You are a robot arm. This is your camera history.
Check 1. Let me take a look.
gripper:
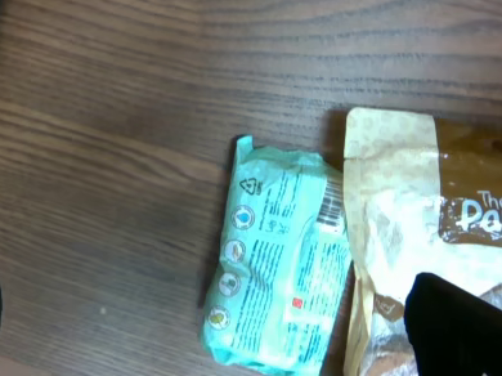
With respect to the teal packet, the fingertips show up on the left side of the frame.
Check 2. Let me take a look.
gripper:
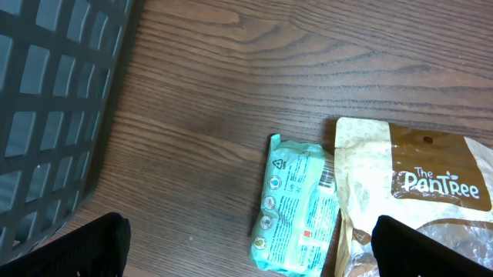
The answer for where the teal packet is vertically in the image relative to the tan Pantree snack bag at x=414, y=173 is down.
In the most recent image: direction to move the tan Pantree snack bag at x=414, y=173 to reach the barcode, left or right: left
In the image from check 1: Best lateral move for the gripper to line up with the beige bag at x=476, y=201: right.
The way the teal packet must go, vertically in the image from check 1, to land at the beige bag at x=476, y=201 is up.
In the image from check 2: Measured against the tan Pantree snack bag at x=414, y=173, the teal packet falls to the left in the image.
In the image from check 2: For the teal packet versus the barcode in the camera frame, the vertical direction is down.
